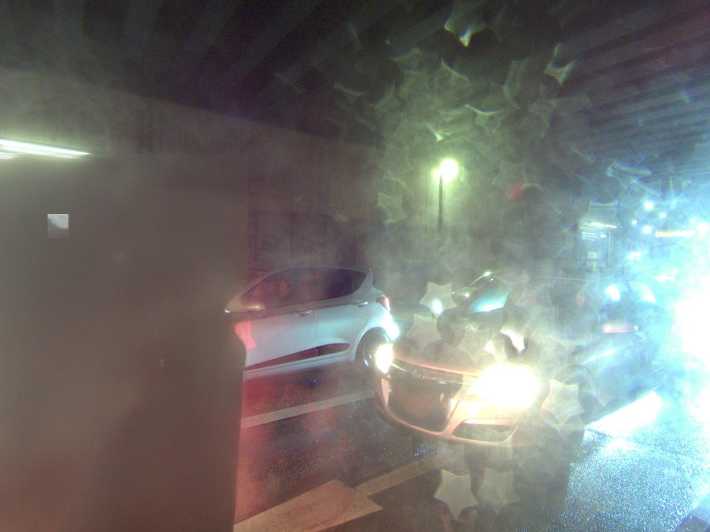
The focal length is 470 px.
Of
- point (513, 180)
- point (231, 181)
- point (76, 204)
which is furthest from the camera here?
point (513, 180)

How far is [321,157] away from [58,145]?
20.6 ft

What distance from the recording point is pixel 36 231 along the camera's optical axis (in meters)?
9.26

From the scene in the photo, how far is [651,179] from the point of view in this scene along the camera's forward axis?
69.8ft

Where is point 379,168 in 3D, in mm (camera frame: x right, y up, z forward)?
(768, 2927, 14649)

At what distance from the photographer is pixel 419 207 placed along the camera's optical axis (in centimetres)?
1579

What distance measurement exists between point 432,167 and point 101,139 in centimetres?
1010

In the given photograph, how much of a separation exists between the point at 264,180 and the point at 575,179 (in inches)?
623

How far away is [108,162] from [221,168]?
2448 millimetres

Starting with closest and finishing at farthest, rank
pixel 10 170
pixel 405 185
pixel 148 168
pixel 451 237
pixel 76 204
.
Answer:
pixel 10 170, pixel 76 204, pixel 148 168, pixel 405 185, pixel 451 237

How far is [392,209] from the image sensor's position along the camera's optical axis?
15046 mm

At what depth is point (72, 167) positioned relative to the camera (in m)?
9.54

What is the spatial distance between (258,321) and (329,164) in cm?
882

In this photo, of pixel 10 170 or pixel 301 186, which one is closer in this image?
pixel 10 170

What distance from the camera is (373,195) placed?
47.6 feet

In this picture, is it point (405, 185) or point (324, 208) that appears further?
point (405, 185)

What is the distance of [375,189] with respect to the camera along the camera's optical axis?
14.6 m

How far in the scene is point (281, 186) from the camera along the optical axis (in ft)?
41.2

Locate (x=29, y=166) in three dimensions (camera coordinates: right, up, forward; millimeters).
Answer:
(-6017, 1780, 9129)

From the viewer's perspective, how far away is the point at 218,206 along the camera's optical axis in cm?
1150

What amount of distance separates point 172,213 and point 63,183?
2.11 meters

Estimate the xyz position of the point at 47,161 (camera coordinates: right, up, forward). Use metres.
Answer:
(-5.79, 1.91, 9.29)

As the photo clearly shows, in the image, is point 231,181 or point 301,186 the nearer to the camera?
point 231,181
